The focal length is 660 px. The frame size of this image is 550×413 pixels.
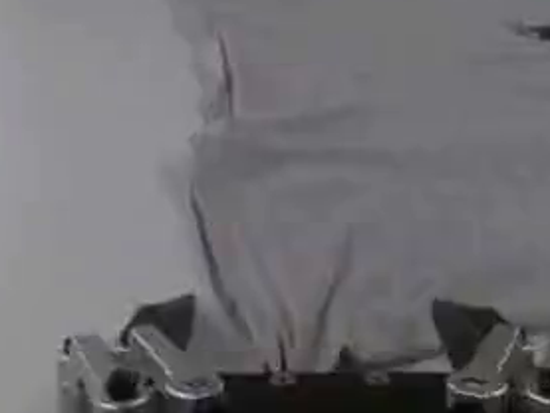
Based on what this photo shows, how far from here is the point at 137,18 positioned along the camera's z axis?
43.3 centimetres

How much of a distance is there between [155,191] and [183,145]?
3.9 cm

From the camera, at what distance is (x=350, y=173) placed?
31.4 cm

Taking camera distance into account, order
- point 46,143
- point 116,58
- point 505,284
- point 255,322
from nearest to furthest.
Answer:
point 255,322
point 505,284
point 46,143
point 116,58

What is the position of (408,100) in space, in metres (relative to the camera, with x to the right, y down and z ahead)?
(0.078, -0.062, 0.379)

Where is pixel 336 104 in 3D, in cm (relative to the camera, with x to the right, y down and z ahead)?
(3.5, -5.8, 36.6)

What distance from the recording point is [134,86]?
359 millimetres

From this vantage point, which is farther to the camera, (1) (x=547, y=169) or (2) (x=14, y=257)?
(1) (x=547, y=169)

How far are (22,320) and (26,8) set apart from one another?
276mm

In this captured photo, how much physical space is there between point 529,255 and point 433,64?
0.186m

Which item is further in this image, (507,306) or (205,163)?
(205,163)

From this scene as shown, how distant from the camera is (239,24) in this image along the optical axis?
1.443 feet

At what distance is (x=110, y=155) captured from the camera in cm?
30.5

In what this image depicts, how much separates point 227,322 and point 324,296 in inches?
1.49

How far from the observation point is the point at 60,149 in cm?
30.3

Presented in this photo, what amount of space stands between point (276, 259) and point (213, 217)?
0.119ft

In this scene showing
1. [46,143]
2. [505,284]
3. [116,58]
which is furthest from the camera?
[116,58]

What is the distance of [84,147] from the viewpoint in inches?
12.08

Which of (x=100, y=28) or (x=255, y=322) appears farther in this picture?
(x=100, y=28)

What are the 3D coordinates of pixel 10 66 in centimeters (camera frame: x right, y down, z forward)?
(-14.8, -7.9, 36.2)

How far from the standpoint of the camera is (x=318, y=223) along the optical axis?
0.280 meters

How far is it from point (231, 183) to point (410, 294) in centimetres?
9.5

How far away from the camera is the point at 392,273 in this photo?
25.9cm
